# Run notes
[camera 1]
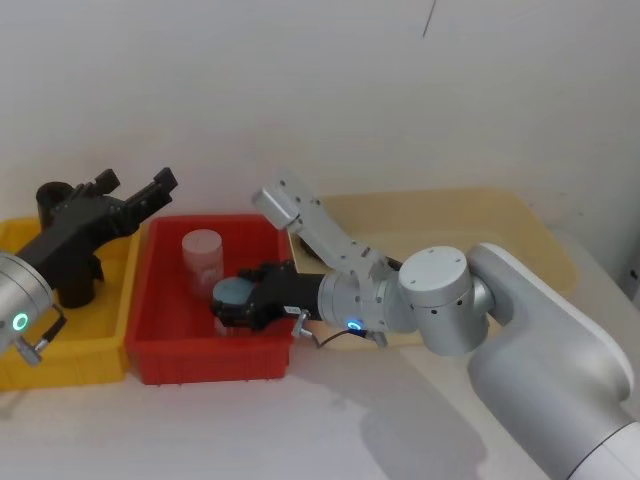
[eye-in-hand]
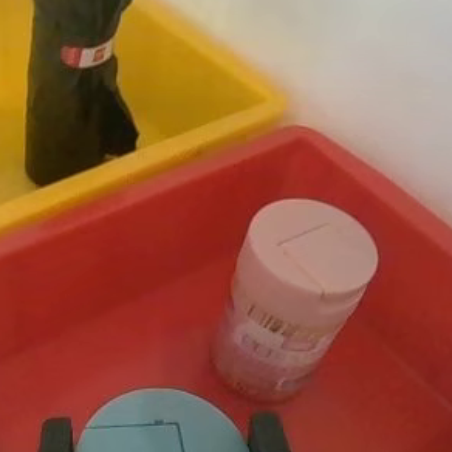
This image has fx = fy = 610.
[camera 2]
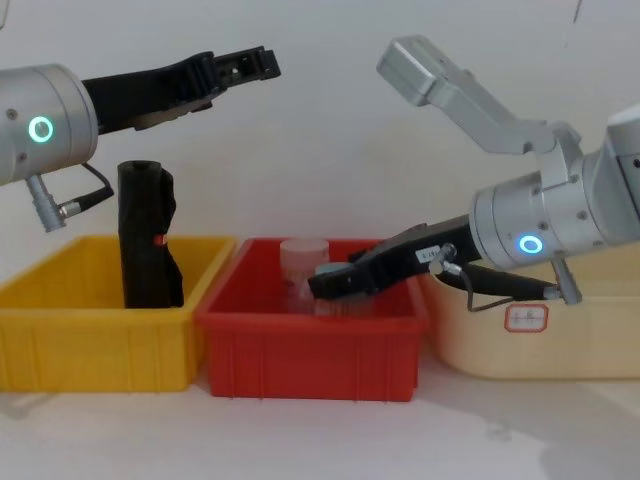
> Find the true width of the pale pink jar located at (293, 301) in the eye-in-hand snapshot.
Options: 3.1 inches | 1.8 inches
1.8 inches
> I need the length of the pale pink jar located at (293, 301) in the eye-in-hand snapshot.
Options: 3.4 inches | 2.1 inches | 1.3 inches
3.4 inches
